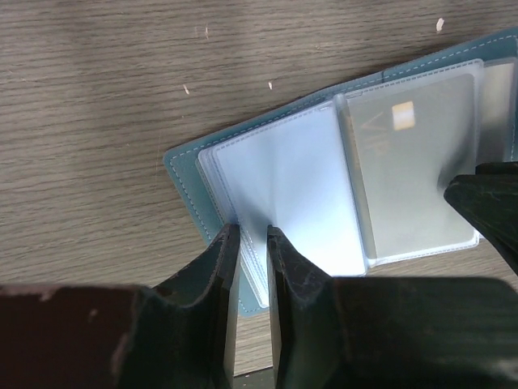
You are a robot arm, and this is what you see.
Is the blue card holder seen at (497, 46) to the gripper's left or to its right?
Right.
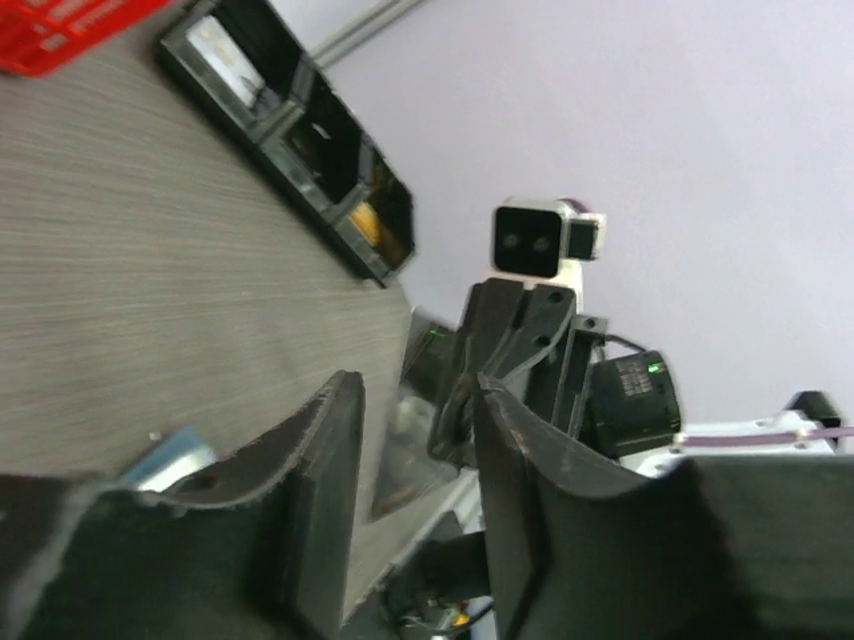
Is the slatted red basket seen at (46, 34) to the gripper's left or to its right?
Left.
